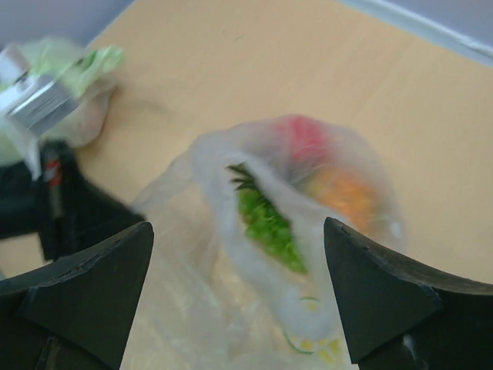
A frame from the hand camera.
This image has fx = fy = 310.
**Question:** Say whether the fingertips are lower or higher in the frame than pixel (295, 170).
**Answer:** Lower.

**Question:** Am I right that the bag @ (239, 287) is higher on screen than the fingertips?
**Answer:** No.

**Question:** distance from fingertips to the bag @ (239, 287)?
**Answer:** 276 mm.

